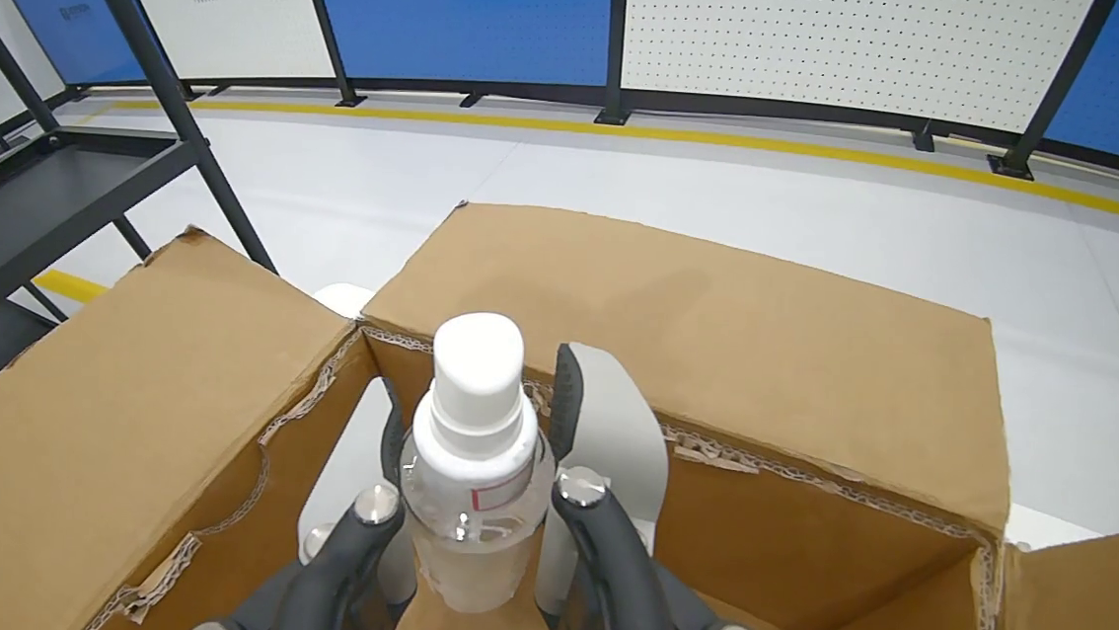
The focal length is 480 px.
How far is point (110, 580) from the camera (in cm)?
19.1
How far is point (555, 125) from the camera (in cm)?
205.2
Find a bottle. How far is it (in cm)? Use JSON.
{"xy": [475, 468], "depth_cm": 9.3}
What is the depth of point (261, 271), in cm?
28.6
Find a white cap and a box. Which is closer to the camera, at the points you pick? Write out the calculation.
White cap: pixel (480, 352), depth ≈ 8.4 cm
Box: pixel (133, 475), depth ≈ 21.7 cm
Compare the depths: 8.4 < 21.7
Closer: white cap
